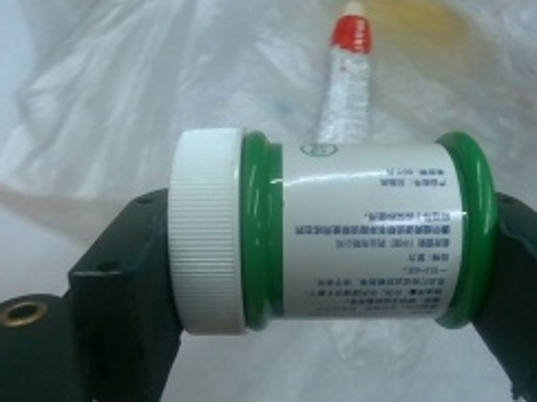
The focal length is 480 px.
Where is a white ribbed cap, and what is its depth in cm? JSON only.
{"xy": [206, 162], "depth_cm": 9.0}
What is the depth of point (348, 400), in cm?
19.6
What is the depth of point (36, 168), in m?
0.236
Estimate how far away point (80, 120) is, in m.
0.252
